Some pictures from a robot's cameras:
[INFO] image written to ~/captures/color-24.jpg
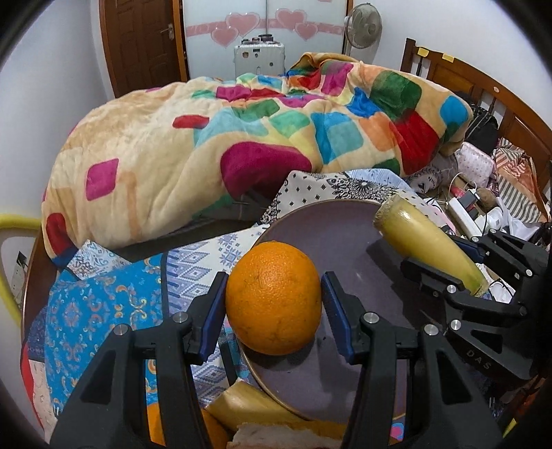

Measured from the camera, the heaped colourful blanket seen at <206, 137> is thirteen inches away.
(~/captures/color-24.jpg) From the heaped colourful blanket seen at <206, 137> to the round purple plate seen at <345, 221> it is ten inches.
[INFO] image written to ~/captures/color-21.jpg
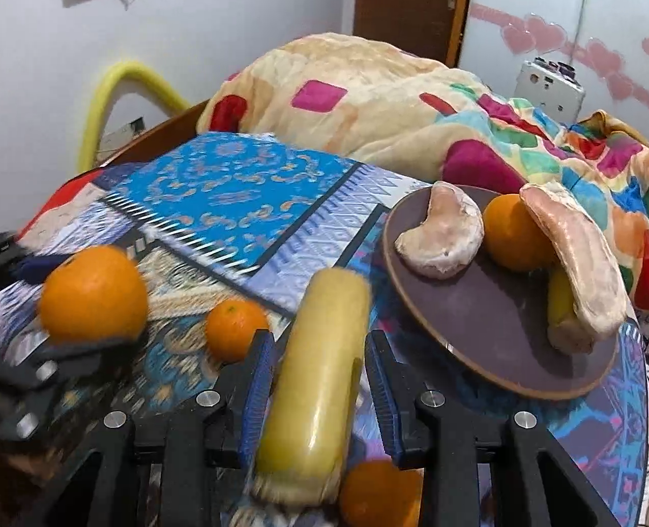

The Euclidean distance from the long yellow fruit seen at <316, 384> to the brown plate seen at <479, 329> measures four inches.
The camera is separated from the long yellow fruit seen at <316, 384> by four inches.
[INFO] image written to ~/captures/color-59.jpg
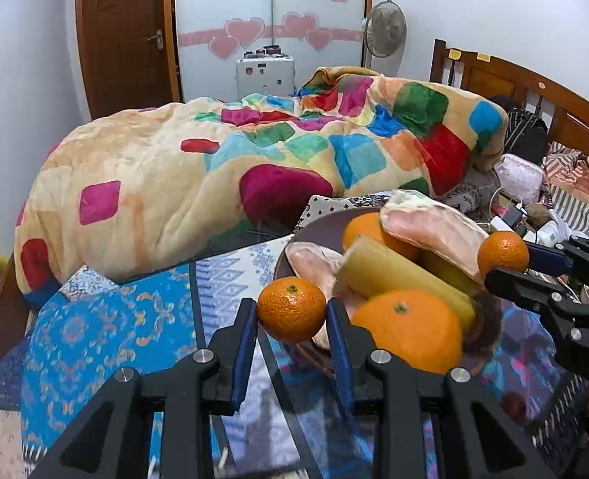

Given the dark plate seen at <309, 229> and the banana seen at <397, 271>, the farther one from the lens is the dark plate.
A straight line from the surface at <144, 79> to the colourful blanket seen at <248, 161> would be ninety inches long.
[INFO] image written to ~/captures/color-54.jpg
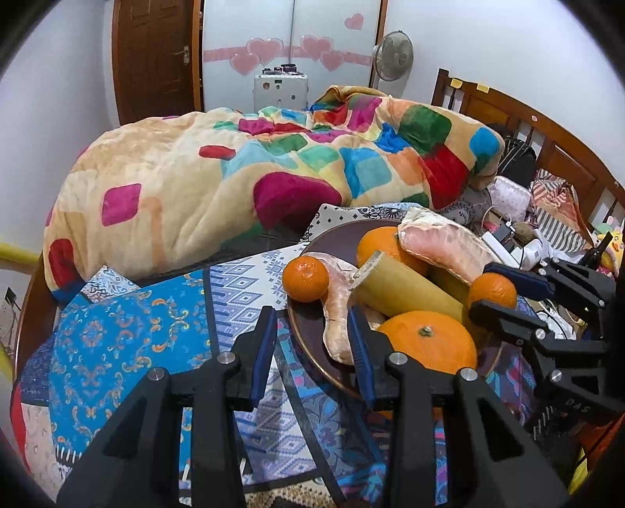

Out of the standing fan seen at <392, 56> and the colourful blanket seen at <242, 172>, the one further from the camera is the standing fan.
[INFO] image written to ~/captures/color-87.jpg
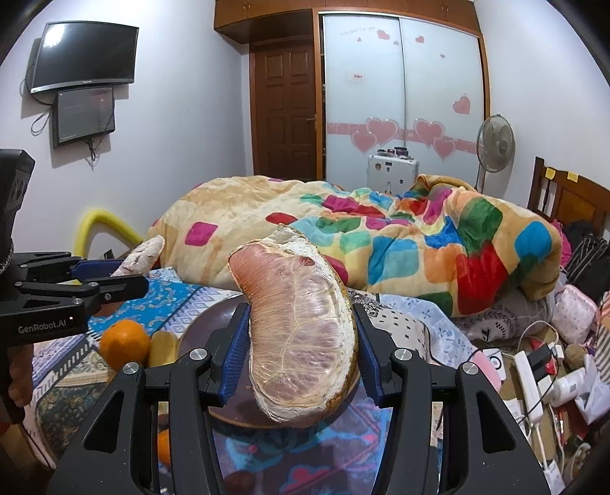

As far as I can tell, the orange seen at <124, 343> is seven inches from the camera.
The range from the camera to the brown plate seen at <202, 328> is ten inches.
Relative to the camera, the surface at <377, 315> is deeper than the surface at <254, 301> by seven inches.
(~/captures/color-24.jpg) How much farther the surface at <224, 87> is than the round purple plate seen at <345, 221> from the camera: nineteen inches.
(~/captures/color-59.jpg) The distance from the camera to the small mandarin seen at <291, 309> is four inches.
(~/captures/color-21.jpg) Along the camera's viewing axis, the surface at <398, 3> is seventy-one inches out.
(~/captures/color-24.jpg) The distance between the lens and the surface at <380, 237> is seven inches.
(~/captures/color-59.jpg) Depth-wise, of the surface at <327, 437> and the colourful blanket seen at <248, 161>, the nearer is the surface at <327, 437>.
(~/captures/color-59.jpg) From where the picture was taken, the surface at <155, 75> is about seventy-one inches away.
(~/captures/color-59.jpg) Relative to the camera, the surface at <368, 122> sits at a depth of twenty-seven inches.
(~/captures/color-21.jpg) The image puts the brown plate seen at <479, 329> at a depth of seven inches.
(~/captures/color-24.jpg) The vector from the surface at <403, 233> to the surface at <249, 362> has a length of five inches.
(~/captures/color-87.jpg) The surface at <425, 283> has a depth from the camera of seventeen inches.
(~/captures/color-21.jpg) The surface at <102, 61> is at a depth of twenty-nine inches.
